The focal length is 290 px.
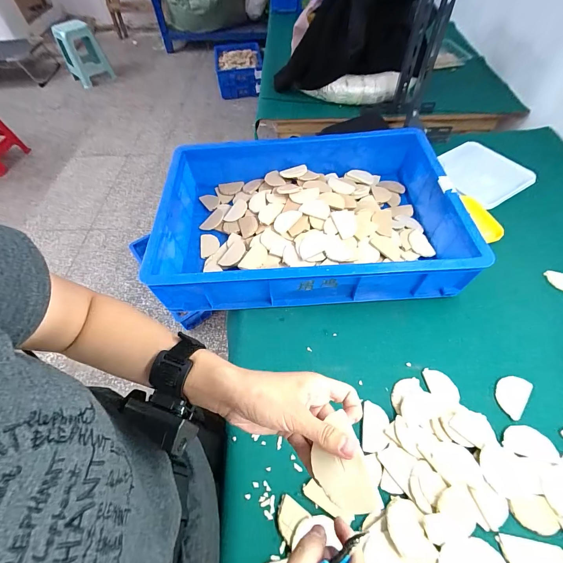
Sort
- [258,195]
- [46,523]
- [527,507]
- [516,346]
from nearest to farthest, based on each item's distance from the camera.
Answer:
1. [46,523]
2. [527,507]
3. [516,346]
4. [258,195]

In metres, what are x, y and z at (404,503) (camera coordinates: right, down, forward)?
(0.165, 0.299, 0.394)

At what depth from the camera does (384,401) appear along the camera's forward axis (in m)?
0.480

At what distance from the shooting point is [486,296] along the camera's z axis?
1.923ft

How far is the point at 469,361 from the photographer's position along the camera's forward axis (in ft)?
1.681

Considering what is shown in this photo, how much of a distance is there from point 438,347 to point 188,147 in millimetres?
689

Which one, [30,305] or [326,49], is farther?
[326,49]

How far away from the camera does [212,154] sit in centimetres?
74.2

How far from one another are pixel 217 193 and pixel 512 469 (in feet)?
2.613

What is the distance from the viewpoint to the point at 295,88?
3.486 feet

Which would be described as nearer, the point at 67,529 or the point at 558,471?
the point at 67,529

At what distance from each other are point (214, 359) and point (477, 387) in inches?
17.89

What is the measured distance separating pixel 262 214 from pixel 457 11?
4.673 ft

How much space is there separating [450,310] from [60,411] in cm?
60.3

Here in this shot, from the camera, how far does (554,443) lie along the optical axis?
43.5 cm

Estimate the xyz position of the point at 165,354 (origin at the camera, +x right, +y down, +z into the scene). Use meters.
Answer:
(-0.111, 0.069, 0.277)

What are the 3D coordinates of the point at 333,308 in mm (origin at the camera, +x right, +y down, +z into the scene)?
(103, 53, 580)

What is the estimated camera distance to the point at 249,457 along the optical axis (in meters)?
0.441

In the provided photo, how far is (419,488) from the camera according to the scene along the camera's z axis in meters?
0.395

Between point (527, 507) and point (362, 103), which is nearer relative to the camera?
point (527, 507)

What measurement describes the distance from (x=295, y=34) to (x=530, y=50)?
0.834 m

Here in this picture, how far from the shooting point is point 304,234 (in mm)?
619

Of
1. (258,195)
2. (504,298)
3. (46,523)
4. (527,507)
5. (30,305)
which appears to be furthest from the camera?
(258,195)
